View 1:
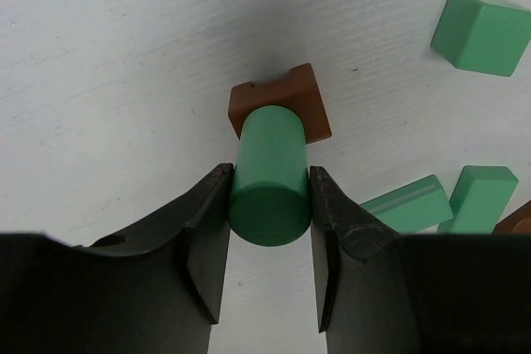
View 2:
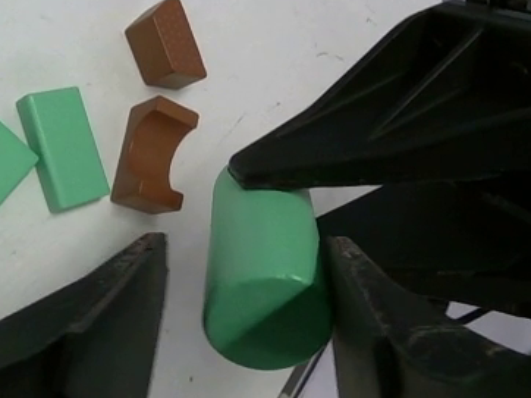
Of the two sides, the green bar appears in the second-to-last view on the right.
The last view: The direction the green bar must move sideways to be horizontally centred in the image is right.
